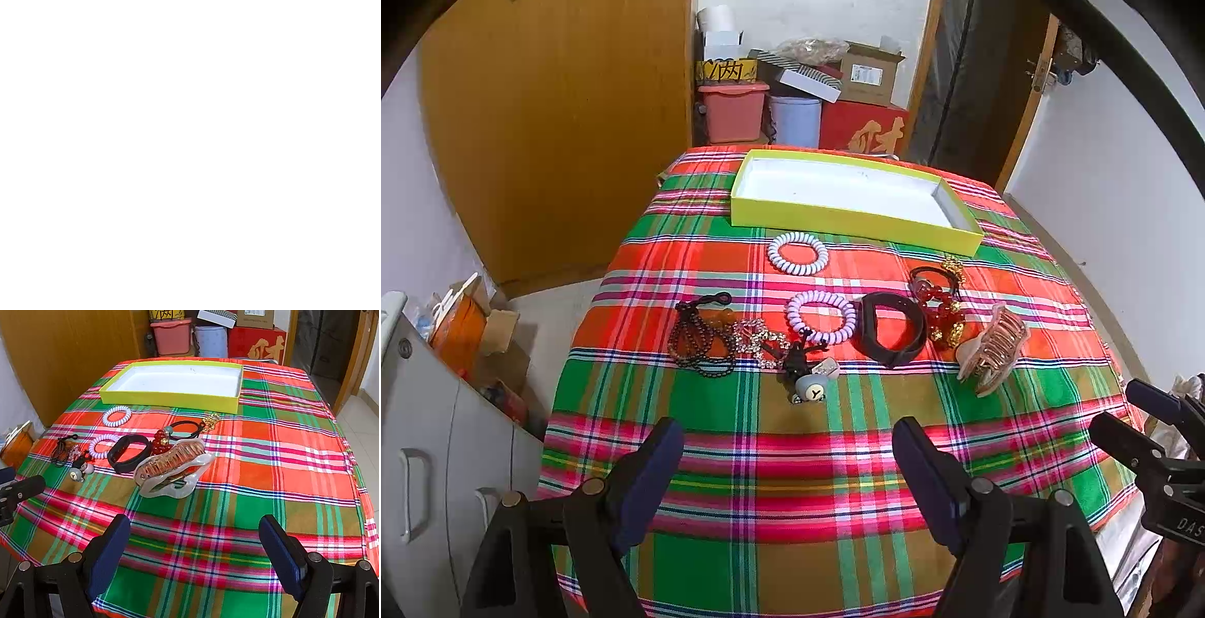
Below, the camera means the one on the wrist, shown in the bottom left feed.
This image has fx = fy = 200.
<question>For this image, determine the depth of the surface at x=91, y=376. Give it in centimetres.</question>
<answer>83.6 cm from the camera.</answer>
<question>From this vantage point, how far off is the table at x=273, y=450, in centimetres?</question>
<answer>I'd say 25.9 cm.</answer>
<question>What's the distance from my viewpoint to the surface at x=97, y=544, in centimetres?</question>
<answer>The camera is 8.0 cm from the surface at x=97, y=544.</answer>
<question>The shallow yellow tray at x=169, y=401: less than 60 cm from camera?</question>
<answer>Yes.</answer>
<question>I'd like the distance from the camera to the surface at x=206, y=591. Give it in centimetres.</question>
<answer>15.3 cm or so.</answer>
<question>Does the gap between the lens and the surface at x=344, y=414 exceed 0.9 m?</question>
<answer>Yes.</answer>
